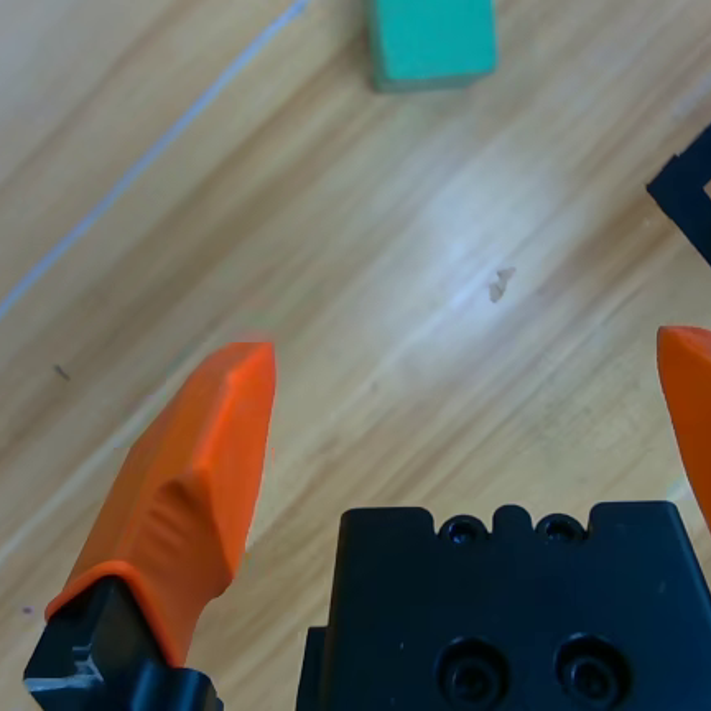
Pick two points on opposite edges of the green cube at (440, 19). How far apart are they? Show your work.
Real size: about 4.3 cm
Endpoints: (368, 24), (493, 17)
Size in pixels = sqrt((493 - 368)^2 + (24 - 17)^2) = 125 px
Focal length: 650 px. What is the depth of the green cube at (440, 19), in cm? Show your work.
Depth = focal length * real size / size in pixels = 650 * 4.3 / 125 = 22.4 cm
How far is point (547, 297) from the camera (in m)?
0.292
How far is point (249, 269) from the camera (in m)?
0.267
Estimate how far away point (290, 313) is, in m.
0.274
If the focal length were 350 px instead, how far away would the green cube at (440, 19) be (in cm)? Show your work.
Depth = focal length * real size / size in pixels = 350 * 4.3 / 125 = 12.0 cm
